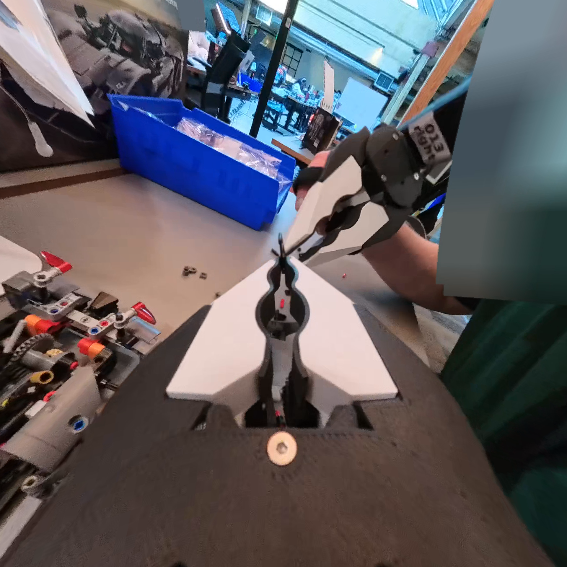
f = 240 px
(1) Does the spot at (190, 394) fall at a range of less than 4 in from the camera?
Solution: yes
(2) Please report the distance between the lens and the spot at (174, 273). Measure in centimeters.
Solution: The camera is 29.0 cm from the spot at (174, 273).
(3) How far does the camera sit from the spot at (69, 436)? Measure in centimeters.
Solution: Looks like 12.5 cm.
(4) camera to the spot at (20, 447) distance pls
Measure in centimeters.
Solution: About 11.2 cm.
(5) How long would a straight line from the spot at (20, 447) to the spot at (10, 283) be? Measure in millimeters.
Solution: Roughly 125 mm in a straight line.
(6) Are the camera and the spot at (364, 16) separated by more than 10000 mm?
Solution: no
